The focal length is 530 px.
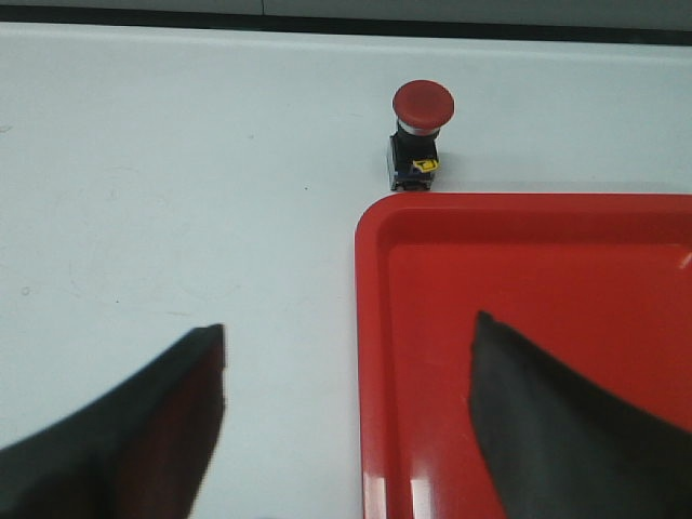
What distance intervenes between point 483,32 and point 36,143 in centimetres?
38.0

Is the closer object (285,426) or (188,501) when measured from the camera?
(188,501)

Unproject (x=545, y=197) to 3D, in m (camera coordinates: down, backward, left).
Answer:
(-0.025, -0.355, -0.132)

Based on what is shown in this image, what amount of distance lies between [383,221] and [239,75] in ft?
0.64

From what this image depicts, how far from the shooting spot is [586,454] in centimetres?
7.7

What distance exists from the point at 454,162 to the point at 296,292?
0.16 m

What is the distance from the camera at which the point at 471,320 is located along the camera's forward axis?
0.34m

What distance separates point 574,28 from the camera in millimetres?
479

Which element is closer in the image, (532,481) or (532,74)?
(532,481)

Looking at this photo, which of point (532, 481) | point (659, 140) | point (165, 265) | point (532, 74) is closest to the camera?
point (532, 481)

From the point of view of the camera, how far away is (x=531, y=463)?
89 millimetres

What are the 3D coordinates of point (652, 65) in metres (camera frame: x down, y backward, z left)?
(-0.149, -0.468, -0.268)

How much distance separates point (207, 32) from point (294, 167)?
0.541 ft

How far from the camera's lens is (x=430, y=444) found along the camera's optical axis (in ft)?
0.99

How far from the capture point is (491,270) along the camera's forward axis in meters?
0.36

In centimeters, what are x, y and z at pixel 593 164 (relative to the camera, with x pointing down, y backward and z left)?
(-5.4, -41.0, -18.9)

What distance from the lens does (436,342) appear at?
332 millimetres

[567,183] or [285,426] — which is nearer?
[285,426]

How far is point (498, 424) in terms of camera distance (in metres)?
0.10

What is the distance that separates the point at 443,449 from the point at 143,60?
377mm

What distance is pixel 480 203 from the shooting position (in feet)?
1.15

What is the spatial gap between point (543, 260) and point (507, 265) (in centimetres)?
2.6

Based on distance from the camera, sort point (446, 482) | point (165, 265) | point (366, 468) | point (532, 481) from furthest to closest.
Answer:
point (165, 265) > point (446, 482) > point (366, 468) > point (532, 481)
